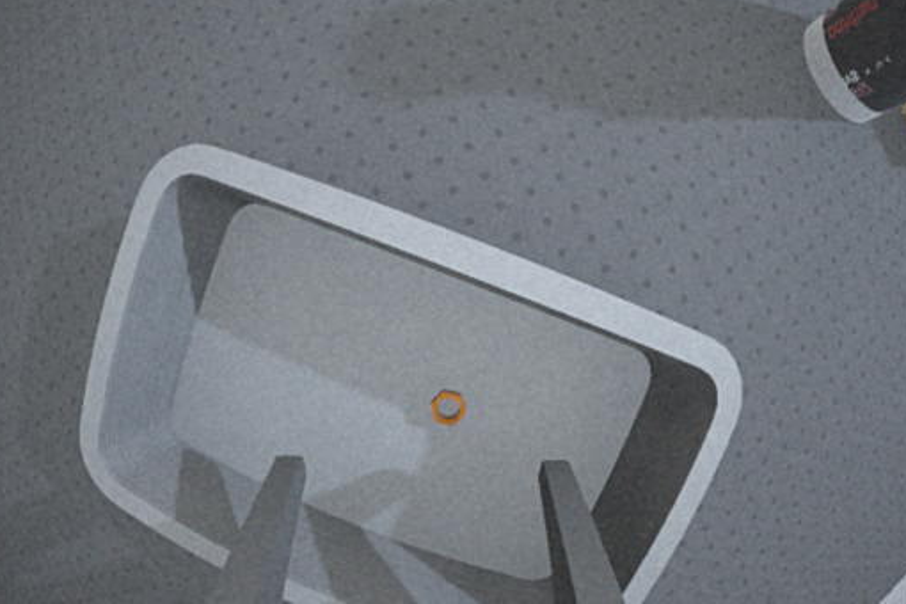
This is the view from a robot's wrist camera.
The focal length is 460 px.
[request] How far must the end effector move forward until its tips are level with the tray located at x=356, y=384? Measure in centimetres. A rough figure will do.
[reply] 3 centimeters.
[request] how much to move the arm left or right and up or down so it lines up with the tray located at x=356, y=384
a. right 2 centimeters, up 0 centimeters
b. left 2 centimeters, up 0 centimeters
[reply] b.
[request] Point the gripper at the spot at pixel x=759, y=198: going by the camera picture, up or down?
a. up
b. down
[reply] a.
